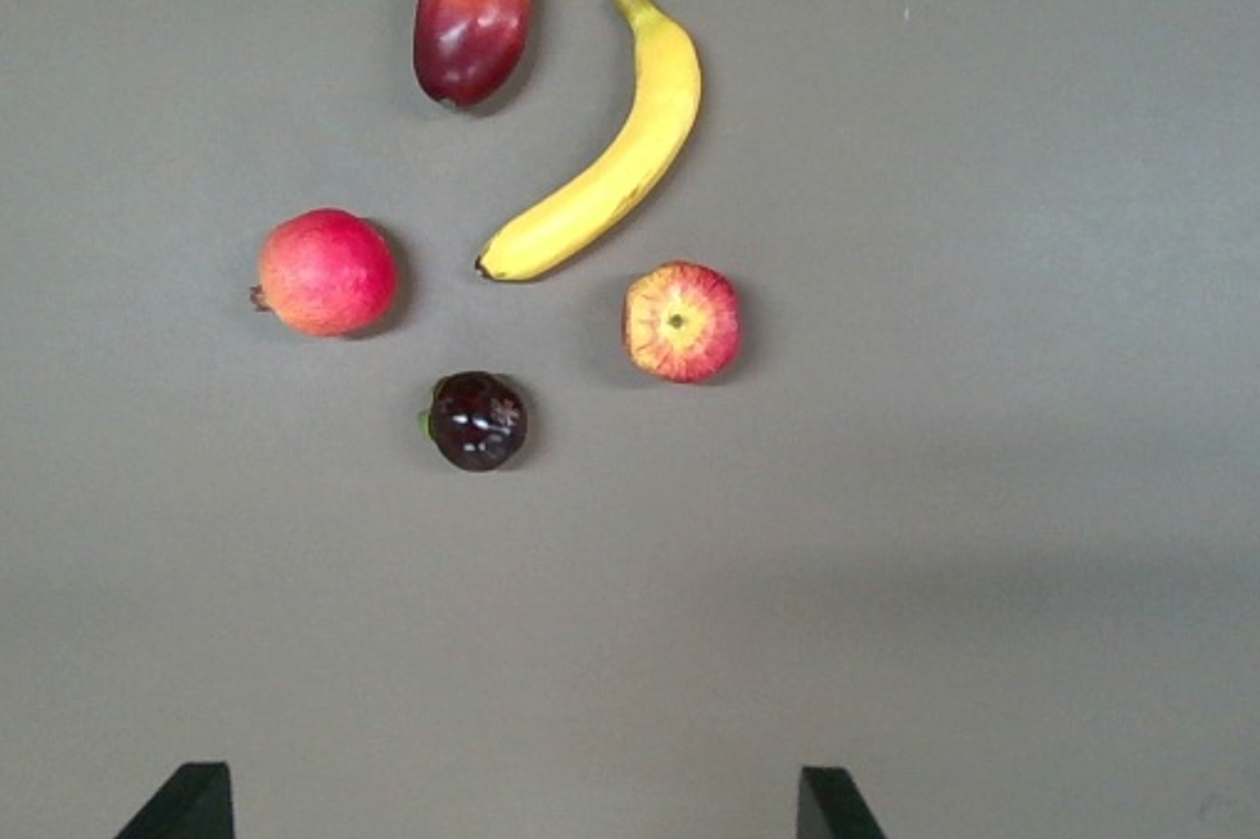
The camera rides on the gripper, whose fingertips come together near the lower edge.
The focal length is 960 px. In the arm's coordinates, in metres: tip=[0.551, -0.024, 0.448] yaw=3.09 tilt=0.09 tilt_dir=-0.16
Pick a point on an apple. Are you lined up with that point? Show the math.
Apple: at (684, 322)
Going straight down, the gripper lands at: (625, 494)
Offset right in the picture ≈ 0.038 m
Offset up in the picture ≈ 0.104 m
Picture right, in the arm's axes = (cos(yaw), sin(yaw)) = (cos(3.09), sin(3.09)) = (-0.999, 0.052)
Picture up, in the arm's axes = (-sin(yaw), cos(yaw)) = (-0.052, -0.999)
Move = offset right × picture right + offset up × picture up = 0.038 × (-0.999, 0.052) + 0.104 × (-0.052, -0.999) = (-0.043, -0.102) m
Target = tip + move = (0.551, -0.024) + (-0.043, -0.102) = (0.508, -0.126) m
Distance to move = √((-0.043)² + (-0.102)²) = 0.111 m
Lined up (within 0.02 m)? 0.111 ≥ 0.02, so no
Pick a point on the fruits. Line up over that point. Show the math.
Fruits: at (481, 424)
Going straight down, the gripper lands at: (625, 494)
Offset right in the picture ≈ -0.082 m
Offset up in the picture ≈ 0.049 m
Picture right, in the arm's axes = (cos(yaw), sin(yaw)) = (cos(3.09), sin(3.09)) = (-0.999, 0.052)
Picture up, in the arm's axes = (-sin(yaw), cos(yaw)) = (-0.052, -0.999)
Move = offset right × picture right + offset up × picture up = -0.082 × (-0.999, 0.052) + 0.049 × (-0.052, -0.999) = (0.079, -0.053) m
Target = tip + move = (0.551, -0.024) + (0.079, -0.053) = (0.630, -0.077) m
Distance to move = √(0.079² + (-0.053)²) = 0.095 m
Lined up before the move (within 0.02 m)? 0.095 ≥ 0.02, so no
